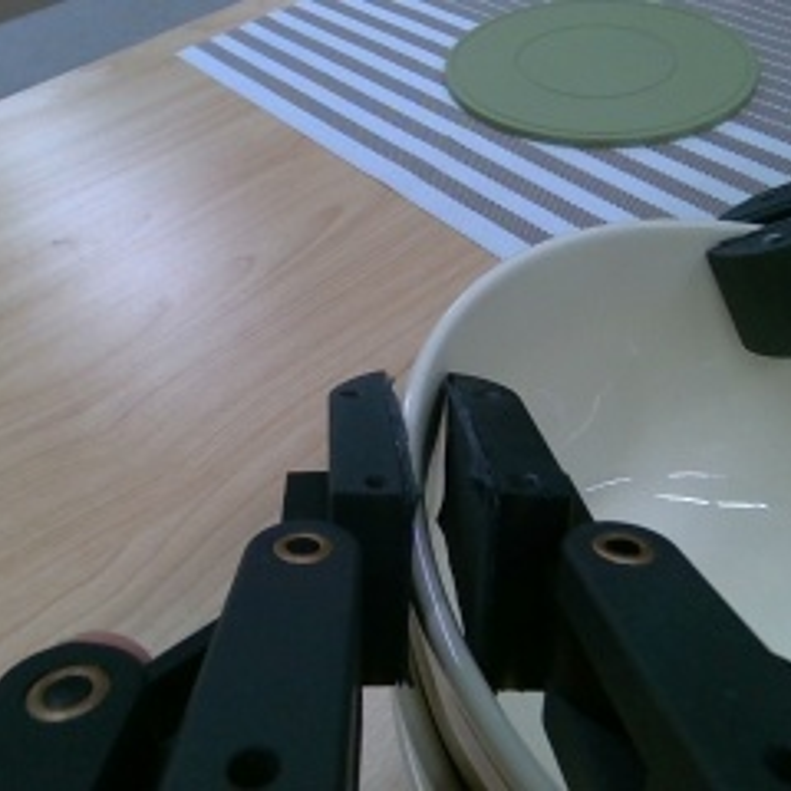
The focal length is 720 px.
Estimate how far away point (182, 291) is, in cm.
30.3
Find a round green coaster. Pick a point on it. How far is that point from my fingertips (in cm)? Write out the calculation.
Where the fingertips would meet: pixel (417, 443), depth ≈ 11.4 cm
Round green coaster: pixel (575, 74), depth ≈ 37.8 cm
Ahead = object depth − fingertip depth = 37.8 − 11.4 = 26.4 cm
Right of the fingertips ≈ 10.6 cm
Down from the fingertips ≈ -17.8 cm
Total distance = √(ahead² + right² + down²) = √(26.4² + 10.6² + (-17.8)²) = 33.6 cm
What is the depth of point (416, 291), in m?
0.287
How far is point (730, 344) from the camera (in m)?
0.139
